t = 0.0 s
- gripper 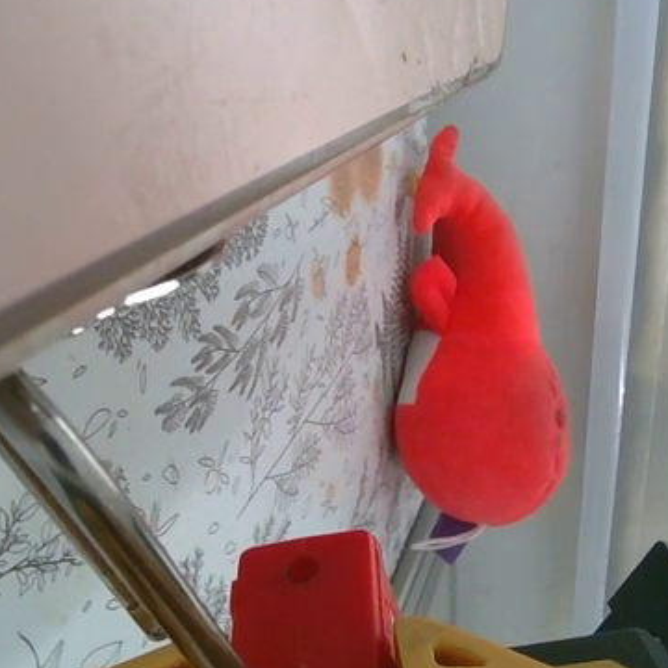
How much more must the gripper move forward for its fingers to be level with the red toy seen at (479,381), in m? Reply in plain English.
Projected onto the approach axis, the distance from the fingertips to the red toy seen at (479,381) comes to 0.293 m.

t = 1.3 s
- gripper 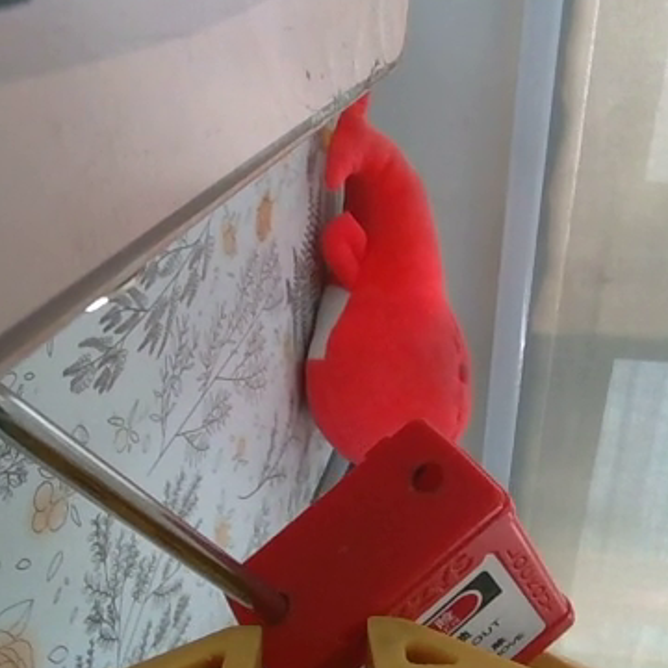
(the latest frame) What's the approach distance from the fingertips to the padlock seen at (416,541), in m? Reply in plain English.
Only counting the approach direction, the padlock seen at (416,541) is forward of the fingertip plane by 0.005 m.

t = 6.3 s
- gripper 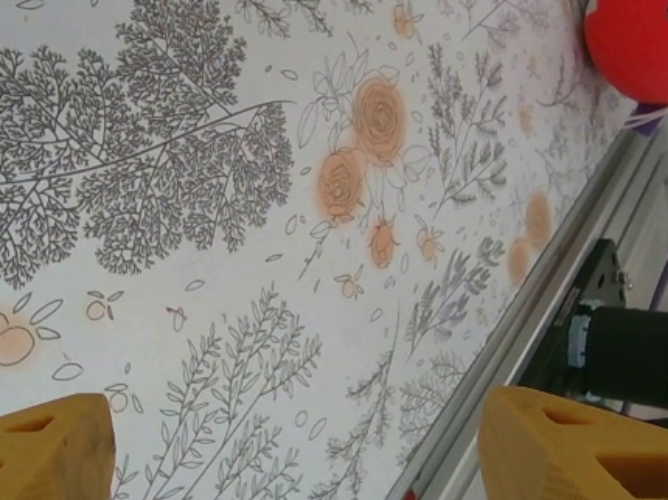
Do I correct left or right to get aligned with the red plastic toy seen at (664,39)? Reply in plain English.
Measured against the claw, the red plastic toy seen at (664,39) lies right.

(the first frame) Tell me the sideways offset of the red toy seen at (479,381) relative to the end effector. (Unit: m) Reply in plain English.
In the left-right direction, the red toy seen at (479,381) is displaced from the claw by 0.093 m to the right.

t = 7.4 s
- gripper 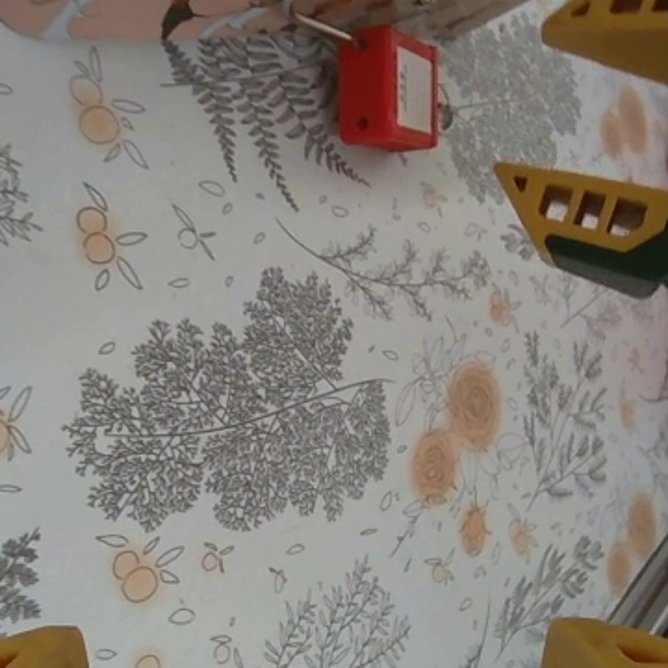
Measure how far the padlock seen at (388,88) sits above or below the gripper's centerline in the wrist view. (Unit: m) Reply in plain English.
The TCP, moving up or down in the tool frame to center on the padlock seen at (388,88), needs to go 0.057 m up.

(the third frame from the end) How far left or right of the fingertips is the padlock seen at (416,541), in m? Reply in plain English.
Relative to the jaws, the side-to-side position of the padlock seen at (416,541) is 0.013 m to the right.

